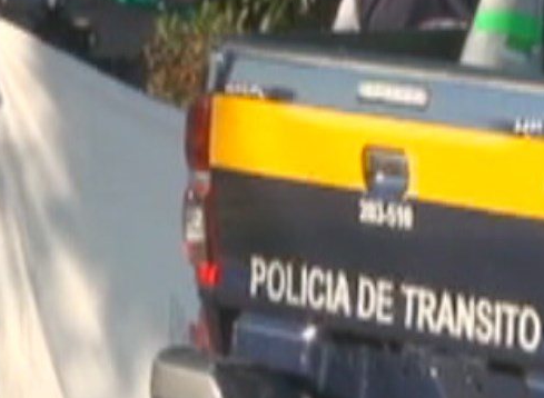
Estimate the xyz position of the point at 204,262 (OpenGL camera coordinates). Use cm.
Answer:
(-16, -15, -1540)

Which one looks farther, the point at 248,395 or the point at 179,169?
the point at 179,169

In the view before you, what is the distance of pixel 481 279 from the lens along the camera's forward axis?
545 inches

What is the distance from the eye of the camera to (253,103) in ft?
49.2

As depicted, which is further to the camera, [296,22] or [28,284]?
[296,22]

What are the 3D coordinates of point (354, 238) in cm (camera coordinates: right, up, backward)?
(18, -9, -1444)

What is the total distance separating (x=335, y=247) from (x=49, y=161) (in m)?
3.77

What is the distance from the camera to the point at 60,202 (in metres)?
18.2

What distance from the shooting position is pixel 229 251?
1522 cm

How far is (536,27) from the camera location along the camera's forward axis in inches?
594

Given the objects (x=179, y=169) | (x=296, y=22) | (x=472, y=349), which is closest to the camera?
(x=472, y=349)

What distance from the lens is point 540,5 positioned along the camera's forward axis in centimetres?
1525

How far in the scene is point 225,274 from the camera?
15.2m

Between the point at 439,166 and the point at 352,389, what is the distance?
2.70 ft

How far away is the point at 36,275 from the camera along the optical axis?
18362 mm

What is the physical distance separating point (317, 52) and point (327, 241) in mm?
482

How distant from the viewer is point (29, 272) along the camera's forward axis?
18.4 metres

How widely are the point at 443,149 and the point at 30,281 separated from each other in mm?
4609

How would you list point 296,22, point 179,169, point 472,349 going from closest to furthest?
point 472,349
point 179,169
point 296,22

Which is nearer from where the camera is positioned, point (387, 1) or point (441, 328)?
point (441, 328)

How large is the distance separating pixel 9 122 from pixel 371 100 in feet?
13.9

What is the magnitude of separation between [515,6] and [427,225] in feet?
3.72

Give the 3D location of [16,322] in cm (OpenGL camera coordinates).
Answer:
(-72, -35, -1855)
